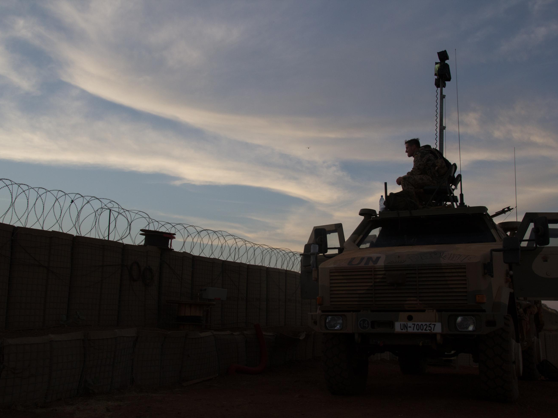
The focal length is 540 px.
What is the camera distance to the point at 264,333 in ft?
35.7

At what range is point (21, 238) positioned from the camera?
314 inches

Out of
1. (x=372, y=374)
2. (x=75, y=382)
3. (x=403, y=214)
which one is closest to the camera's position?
(x=75, y=382)

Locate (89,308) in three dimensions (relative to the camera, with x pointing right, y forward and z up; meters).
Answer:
(-3.19, 9.08, -1.68)

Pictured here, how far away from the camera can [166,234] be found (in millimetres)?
10990

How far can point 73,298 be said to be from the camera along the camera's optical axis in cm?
880

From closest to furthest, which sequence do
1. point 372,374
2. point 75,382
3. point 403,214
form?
1. point 75,382
2. point 403,214
3. point 372,374

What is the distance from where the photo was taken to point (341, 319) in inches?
264

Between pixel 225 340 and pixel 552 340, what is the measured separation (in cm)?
1106

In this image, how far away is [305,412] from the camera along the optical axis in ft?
20.2

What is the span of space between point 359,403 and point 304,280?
76.6 inches

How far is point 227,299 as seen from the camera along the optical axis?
13037 mm

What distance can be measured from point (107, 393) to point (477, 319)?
4.58m

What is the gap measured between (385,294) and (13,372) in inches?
167

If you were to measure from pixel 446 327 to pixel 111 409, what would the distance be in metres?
3.87

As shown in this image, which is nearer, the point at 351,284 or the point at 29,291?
the point at 351,284

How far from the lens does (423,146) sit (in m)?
9.87

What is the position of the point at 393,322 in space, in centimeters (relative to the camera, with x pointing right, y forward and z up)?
(136, 645, -136)

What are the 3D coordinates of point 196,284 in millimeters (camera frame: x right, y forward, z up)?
(-1836, 12017, -1678)

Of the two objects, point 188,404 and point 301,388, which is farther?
point 301,388

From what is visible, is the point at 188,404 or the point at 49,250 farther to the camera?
the point at 49,250

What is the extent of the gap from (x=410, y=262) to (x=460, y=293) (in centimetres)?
67

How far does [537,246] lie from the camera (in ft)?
22.5
